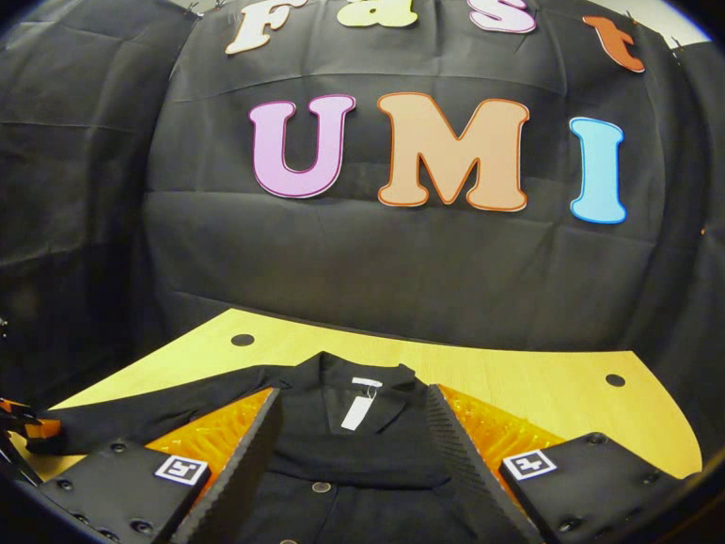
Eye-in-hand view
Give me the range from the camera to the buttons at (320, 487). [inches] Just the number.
10.7
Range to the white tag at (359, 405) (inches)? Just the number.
17.3
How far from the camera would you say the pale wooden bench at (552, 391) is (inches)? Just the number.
18.4
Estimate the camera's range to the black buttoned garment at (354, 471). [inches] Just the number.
11.4
